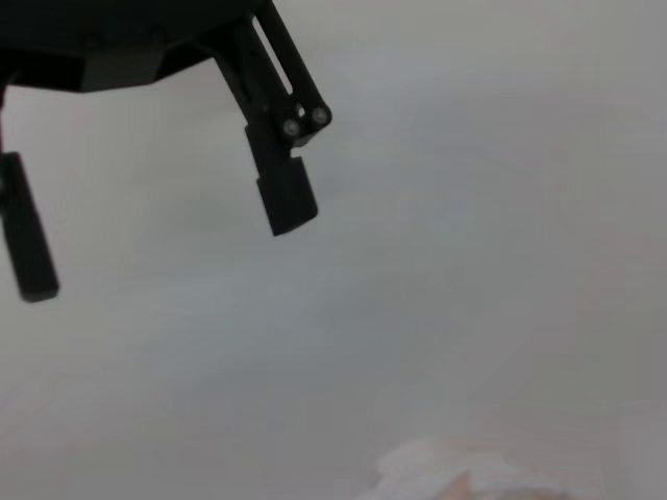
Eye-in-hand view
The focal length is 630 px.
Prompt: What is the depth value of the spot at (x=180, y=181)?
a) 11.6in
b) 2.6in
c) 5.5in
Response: a

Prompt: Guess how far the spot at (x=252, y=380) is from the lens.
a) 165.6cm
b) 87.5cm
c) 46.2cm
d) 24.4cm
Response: d

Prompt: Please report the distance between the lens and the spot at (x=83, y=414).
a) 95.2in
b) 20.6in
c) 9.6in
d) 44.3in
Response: c

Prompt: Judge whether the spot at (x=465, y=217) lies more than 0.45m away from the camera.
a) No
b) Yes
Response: a

